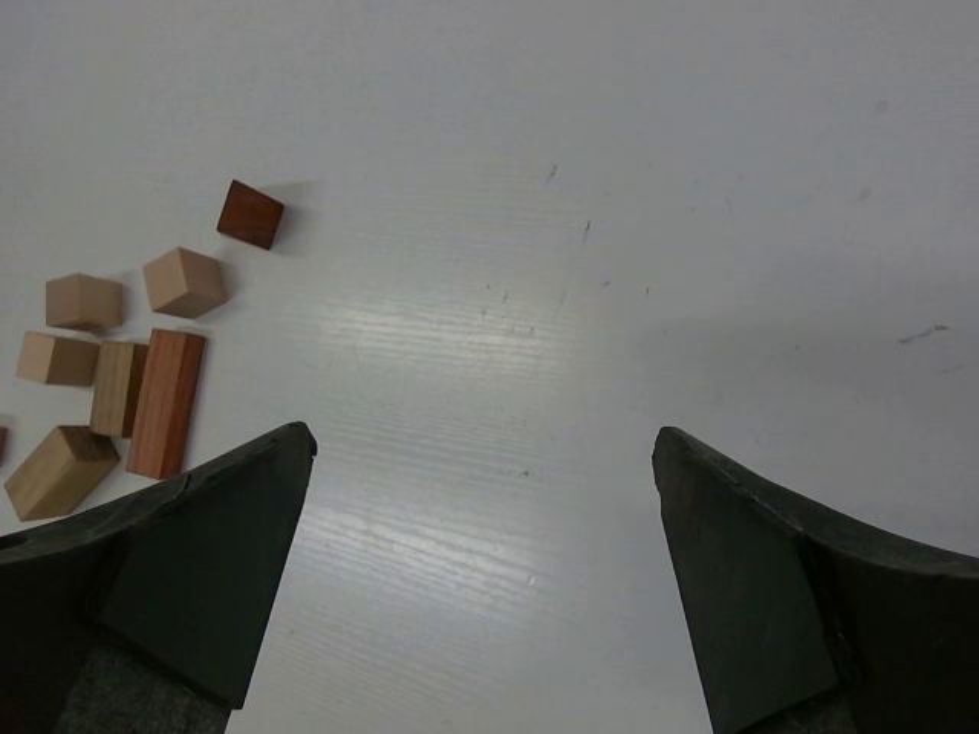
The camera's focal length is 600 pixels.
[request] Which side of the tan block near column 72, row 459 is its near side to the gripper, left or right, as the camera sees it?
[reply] right
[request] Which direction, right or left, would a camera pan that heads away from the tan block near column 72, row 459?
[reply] right
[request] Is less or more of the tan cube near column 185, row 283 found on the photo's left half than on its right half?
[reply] more
